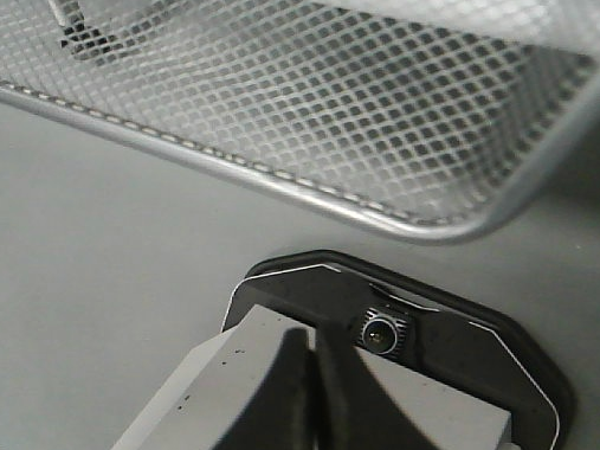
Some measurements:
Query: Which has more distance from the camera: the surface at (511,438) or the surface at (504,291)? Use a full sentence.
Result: Of the surface at (504,291) and the surface at (511,438), the camera is farther from the surface at (504,291).
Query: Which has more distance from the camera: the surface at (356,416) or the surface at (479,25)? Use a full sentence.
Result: Of the surface at (479,25) and the surface at (356,416), the camera is farther from the surface at (479,25).
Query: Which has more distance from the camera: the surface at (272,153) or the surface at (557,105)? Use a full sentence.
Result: Of the surface at (557,105) and the surface at (272,153), the camera is farther from the surface at (272,153).
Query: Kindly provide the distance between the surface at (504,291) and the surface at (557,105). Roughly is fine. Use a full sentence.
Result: The distance separating the surface at (504,291) and the surface at (557,105) is roughly 94 centimetres.
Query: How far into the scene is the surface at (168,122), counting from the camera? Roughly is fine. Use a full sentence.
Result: The estimated depth of the surface at (168,122) from the camera is 16 centimetres.
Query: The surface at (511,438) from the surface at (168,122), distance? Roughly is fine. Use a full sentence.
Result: The vector from the surface at (511,438) to the surface at (168,122) has a length of 82 centimetres.
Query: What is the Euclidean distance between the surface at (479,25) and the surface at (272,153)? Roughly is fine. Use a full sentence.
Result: The actual distance between the surface at (479,25) and the surface at (272,153) is close to 12 centimetres.
